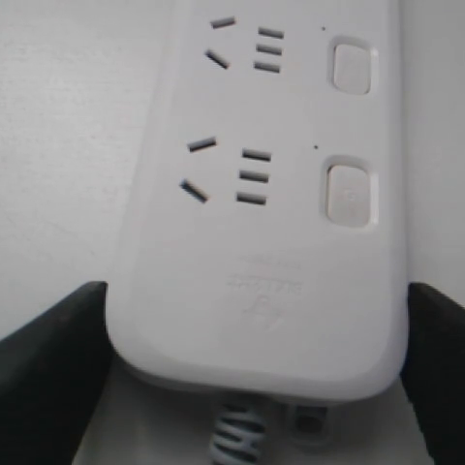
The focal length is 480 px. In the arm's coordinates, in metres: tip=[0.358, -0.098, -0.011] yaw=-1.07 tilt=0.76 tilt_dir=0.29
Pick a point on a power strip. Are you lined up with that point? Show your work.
Power strip: at (259, 280)
Going straight down, the gripper lands at: (260, 338)
Offset right in the picture ≈ -0.006 m
Offset up in the picture ≈ 0.008 m
Picture right, in the arm's axes = (cos(yaw), sin(yaw)) = (cos(-1.07), sin(-1.07)) = (0.480, -0.877)
Picture up, in the arm's axes = (-sin(yaw), cos(yaw)) = (0.877, 0.480)
Move = offset right × picture right + offset up × picture up = -0.006 × (0.480, -0.877) + 0.008 × (0.877, 0.480) = (0.004, 0.009) m
Goal = tip + move = (0.358, -0.098) + (0.004, 0.009) = (0.362, -0.089) m
Distance to move = √(0.004² + 0.009²) = 0.010 m
Lined up (within 0.02 m)? 0.010 < 0.02, so yes
